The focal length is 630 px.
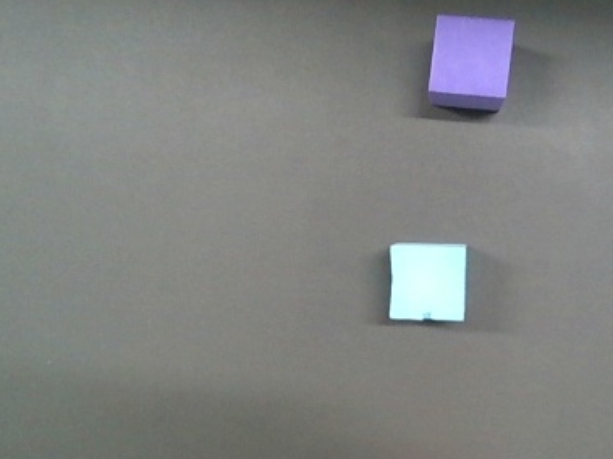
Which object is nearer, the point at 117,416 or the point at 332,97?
the point at 332,97

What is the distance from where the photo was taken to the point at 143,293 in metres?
0.616

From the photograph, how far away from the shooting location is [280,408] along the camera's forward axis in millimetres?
586

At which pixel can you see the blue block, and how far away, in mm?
(427,283), 530 mm

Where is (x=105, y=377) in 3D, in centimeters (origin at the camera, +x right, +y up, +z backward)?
(-19.3, -14.4, -62.5)

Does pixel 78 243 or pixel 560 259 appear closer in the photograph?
pixel 560 259

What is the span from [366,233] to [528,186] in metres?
0.149

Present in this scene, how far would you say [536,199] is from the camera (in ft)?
1.749

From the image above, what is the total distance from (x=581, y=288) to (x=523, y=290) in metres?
0.051

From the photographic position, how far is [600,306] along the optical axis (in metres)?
0.519

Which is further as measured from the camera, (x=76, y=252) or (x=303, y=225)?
(x=76, y=252)

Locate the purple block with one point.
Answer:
(473,62)

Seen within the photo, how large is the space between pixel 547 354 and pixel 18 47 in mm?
573

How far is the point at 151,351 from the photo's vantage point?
61.4 cm

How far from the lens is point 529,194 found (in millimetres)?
534

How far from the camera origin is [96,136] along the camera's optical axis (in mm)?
626

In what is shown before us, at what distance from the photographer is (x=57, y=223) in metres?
0.635

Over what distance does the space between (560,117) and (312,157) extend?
0.222m

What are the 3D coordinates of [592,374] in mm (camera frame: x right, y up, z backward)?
(253, -128, -521)
